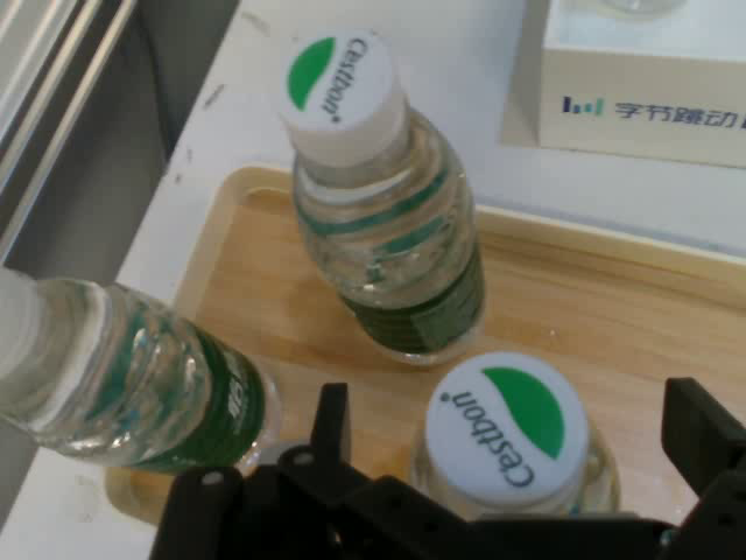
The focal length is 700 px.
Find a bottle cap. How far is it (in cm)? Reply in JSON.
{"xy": [343, 104], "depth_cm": 17.3}
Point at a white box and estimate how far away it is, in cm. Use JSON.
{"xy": [635, 86], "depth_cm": 30.7}
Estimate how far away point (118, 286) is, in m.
0.24
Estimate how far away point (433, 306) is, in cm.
25.7
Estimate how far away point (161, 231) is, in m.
0.41
